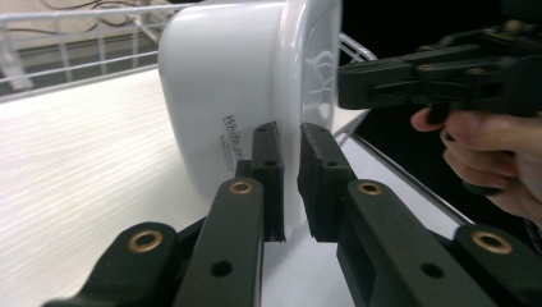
Straight-line distance, the surface at (522, 200) to the surface at (316, 259): 10.3 inches.
From where the picture was taken, the surface at (258, 105) is about 5.6 inches away.
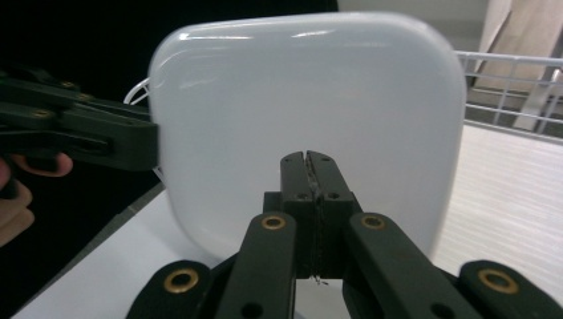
Straight-line distance, the surface at (37, 79) to the surface at (537, 209): 11.2 inches.
From where the picture was taken, the surface at (335, 298) is about 12.9 inches away.
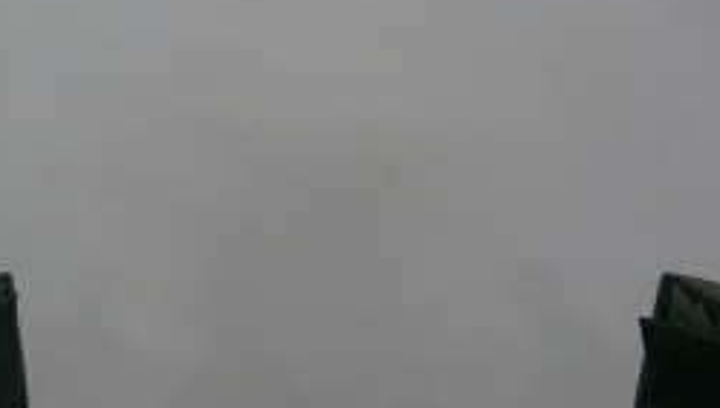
Straight-line distance, the surface at (672, 374) to the surface at (122, 195): 5.1 inches.
From where the picture was taken, the surface at (122, 195) is about 6.3 inches away.
